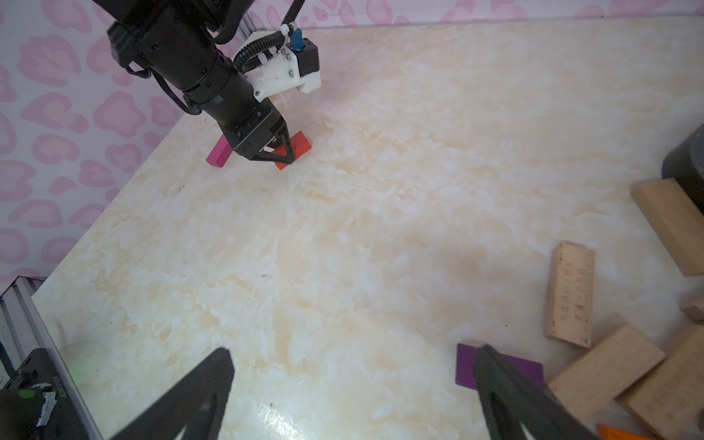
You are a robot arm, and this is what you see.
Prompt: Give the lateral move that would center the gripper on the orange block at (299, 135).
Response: 7.9 centimeters left

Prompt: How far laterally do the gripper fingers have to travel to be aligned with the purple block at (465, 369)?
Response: 9.4 centimeters right

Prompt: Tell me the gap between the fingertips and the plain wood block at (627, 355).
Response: ~21.6 centimeters

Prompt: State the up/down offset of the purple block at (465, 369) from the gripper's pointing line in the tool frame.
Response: 10.3 centimeters down

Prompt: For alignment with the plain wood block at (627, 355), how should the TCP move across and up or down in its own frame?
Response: 19.7 centimeters right, 7.0 centimeters down

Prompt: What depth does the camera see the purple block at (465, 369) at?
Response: ~20.1 centimeters

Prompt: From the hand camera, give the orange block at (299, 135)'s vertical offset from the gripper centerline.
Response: 2.8 centimeters up

